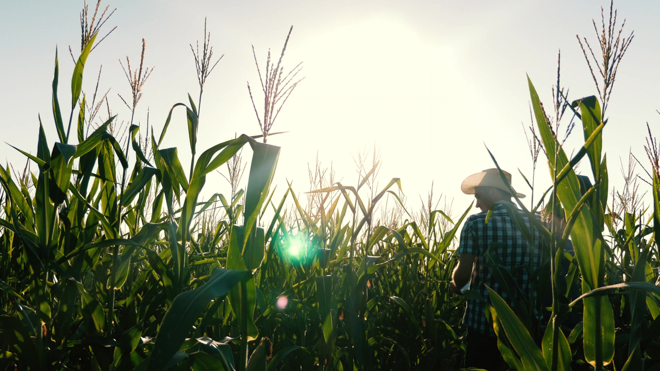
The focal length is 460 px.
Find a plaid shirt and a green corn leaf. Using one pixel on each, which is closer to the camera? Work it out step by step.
Plaid shirt: at (505, 252), depth ≈ 245.2 cm
Green corn leaf: at (571, 198), depth ≈ 116.6 cm
Compare the depths: 116.6 < 245.2
Closer to the camera: green corn leaf
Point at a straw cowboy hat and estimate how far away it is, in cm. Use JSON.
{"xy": [488, 181], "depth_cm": 267.4}
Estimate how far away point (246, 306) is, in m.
1.198
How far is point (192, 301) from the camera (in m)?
0.992
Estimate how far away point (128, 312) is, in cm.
157.2
